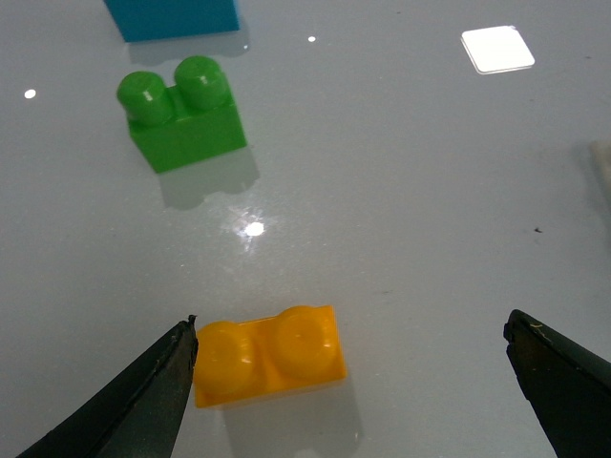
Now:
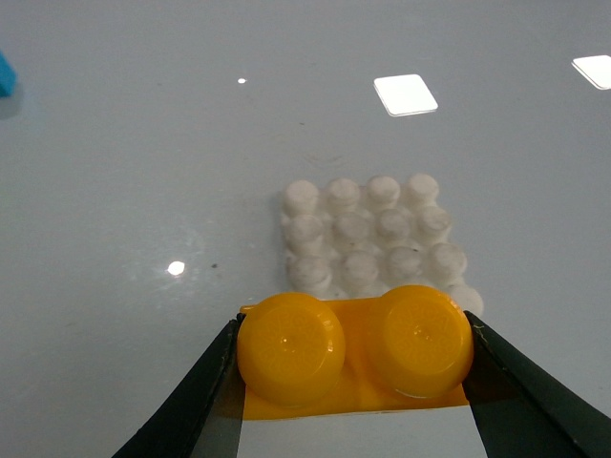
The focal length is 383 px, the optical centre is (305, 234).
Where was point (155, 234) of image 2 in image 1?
[447, 190]
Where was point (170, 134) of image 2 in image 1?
[426, 71]
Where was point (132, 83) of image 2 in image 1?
[362, 12]
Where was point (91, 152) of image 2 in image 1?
[342, 92]
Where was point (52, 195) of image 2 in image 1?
[316, 142]
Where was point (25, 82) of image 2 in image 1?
[246, 15]
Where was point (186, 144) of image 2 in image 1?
[449, 84]
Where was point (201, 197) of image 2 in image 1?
[488, 148]
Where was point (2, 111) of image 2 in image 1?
[233, 47]
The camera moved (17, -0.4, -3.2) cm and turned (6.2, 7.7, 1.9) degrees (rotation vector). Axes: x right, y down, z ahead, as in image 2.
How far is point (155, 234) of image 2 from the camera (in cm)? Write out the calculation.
In image 1: (447, 190)
Lens distortion: small
Corrected for the turn = (447, 190) rotated by (-6.2, -7.7, -1.9) degrees = (389, 229)
Parallax in x = 389 - 155 = 234 px
Pixels from centre = 389 - 305 = 84 px
Depth = (focal length * move right - pixels from centre * move ahead) / parallax = (383 * 17 - 84 * (-3.2)) / 234 = (6511 - (-268.8)) / 234 = 6779.8 / 234 = 29.0 cm
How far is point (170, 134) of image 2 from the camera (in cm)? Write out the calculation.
In image 1: (426, 71)
Lens distortion: small
Corrected for the turn = (426, 71) rotated by (-6.2, -7.7, -1.9) degrees = (364, 119)
Parallax in x = 364 - 170 = 194 px
Pixels from centre = 364 - 305 = 59 px
Depth = (focal length * move right - pixels from centre * move ahead) / parallax = (383 * 17 - 59 * (-3.2)) / 194 = (6511 - (-188.8)) / 194 = 6699.8 / 194 = 34.5 cm
